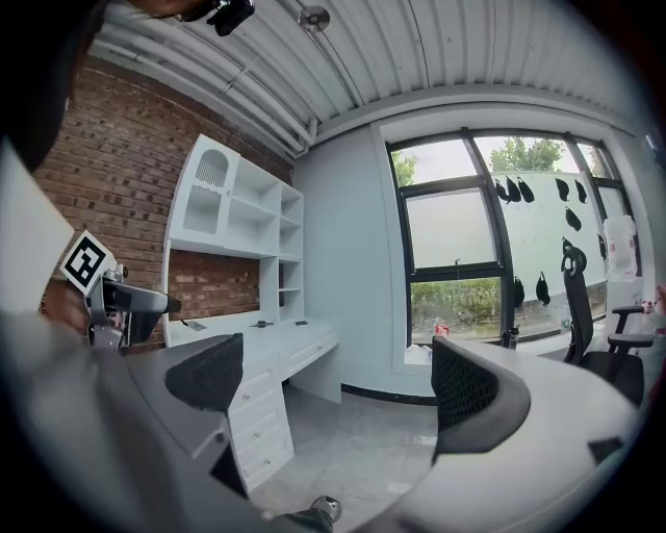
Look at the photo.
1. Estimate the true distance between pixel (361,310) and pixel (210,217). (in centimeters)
124.4 centimeters
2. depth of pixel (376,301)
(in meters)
1.194 meters
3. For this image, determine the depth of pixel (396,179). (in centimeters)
143.4 centimeters
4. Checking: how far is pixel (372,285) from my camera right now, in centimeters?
122.1 centimeters
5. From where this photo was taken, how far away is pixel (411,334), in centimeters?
127.1 centimeters
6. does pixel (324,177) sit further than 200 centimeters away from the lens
nope
